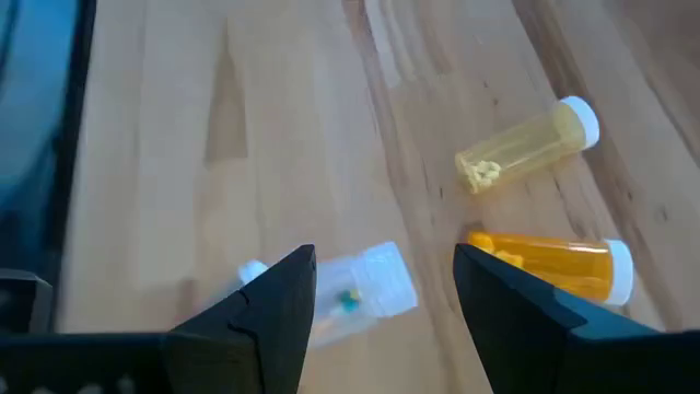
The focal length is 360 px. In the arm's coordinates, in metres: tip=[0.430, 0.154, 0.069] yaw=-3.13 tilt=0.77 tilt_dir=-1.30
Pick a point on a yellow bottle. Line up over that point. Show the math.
Yellow bottle: pixel (586, 267)
Spot straight below the gripper: (415, 289)
Gap right in the image ≈ 0.072 m
Gap up in the image ≈ 0.004 m
Image right, in the arm's axes = (cos(yaw), sin(yaw)) = (cos(-3.13), sin(-3.13)) = (-1.000, -0.012)
Image up, in the arm's axes = (-sin(yaw), cos(yaw)) = (0.012, -1.000)
Move = gap right · image right + gap up · image up = 0.072 · (-1.000, -0.012) + 0.004 · (0.012, -1.000) = (-0.072, -0.005) m
New position = tip + move = (0.430, 0.154) + (-0.072, -0.005) = (0.358, 0.149) m
Distance to move = √((-0.072)² + (-0.005)²) = 0.072 m
Already lined up (within 0.02 m)? 0.072 ≥ 0.02, so no
